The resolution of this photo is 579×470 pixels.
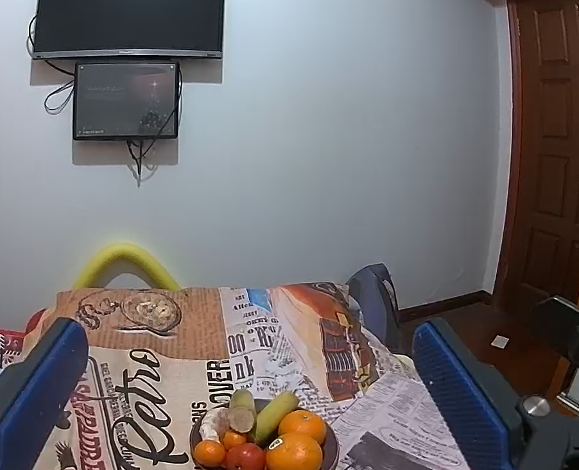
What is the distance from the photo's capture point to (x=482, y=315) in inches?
85.94

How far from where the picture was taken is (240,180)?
1583 millimetres

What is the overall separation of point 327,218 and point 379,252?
358 mm

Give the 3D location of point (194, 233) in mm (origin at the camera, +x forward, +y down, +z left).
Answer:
(1560, -6, 380)

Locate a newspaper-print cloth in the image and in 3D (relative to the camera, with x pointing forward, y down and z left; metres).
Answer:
(136, 436), at (0.458, 0.280, 0.200)

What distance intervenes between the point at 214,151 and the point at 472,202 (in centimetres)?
151.9

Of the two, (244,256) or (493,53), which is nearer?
(244,256)

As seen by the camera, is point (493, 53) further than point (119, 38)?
Yes

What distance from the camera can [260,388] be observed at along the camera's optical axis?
614 mm

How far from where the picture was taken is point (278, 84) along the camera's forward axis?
5.075 feet

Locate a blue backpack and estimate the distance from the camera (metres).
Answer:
[373,302], 1.688 metres

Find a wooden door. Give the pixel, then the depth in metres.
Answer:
(560, 154), 1.752 metres

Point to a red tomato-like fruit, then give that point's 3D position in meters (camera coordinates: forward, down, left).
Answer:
(245, 460), at (0.402, 0.263, 0.045)

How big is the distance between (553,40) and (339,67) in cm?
129.8

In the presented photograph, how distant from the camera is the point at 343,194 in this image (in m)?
1.780

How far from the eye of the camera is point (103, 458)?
16.01 inches

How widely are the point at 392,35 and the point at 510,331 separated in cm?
171.5

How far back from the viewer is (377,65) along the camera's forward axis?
5.574 ft

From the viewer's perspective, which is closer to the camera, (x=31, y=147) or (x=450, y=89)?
(x=31, y=147)

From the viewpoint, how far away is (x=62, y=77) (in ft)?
3.988

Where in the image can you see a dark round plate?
(325, 469)

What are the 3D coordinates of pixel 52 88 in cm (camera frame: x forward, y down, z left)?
(121.3, -54.2, 88.0)
